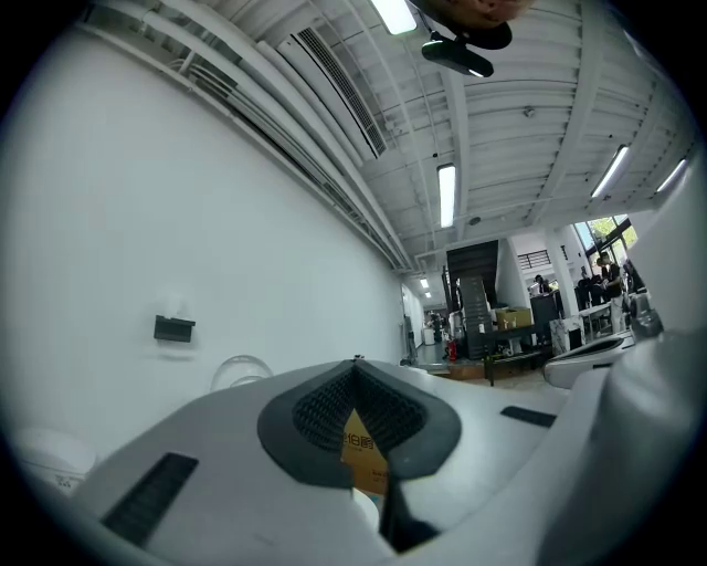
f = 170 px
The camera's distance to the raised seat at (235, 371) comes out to 57.6 centimetres.
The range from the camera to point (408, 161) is 171.5 centimetres.
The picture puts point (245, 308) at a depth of 85.5 centimetres.
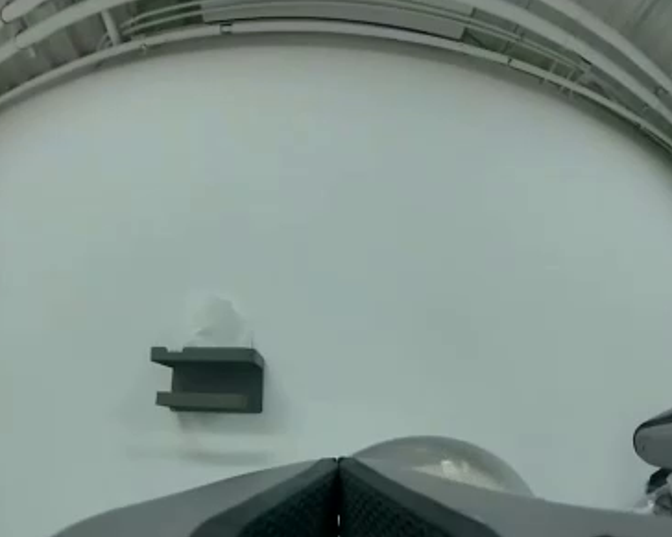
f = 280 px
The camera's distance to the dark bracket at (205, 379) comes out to 42.1 centimetres.
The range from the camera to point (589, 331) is 55.3 centimetres.
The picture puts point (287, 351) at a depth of 47.5 centimetres.
